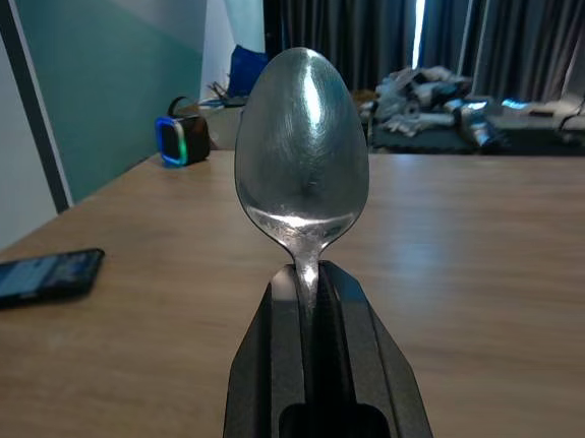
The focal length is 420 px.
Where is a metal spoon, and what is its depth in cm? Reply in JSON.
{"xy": [300, 152], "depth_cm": 12.1}
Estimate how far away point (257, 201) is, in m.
0.13
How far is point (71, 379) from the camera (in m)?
0.27
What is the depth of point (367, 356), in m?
0.07
